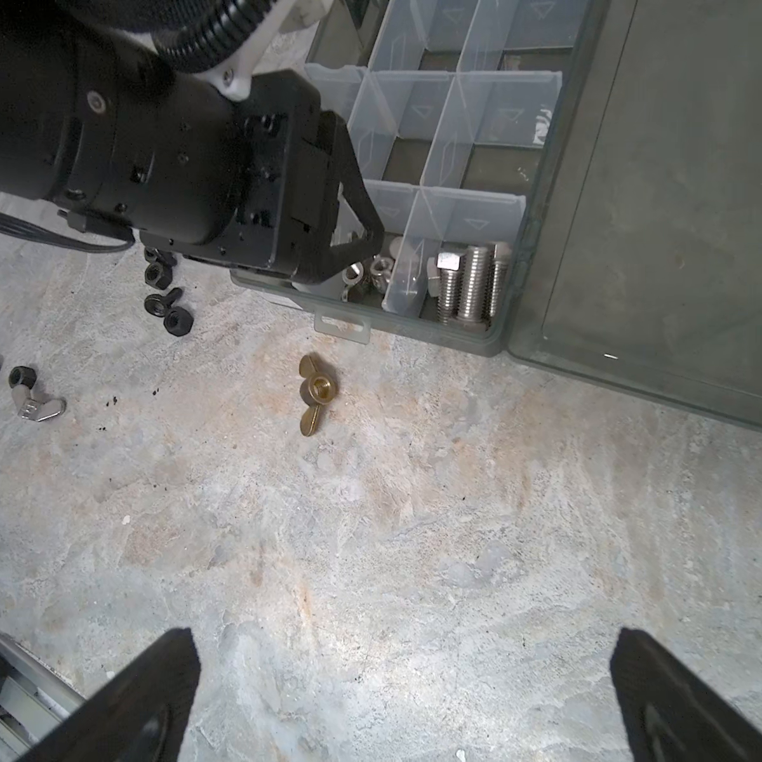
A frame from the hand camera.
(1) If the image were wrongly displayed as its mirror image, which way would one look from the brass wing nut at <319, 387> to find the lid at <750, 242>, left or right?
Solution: left
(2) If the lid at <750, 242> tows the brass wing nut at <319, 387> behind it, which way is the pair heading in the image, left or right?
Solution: right
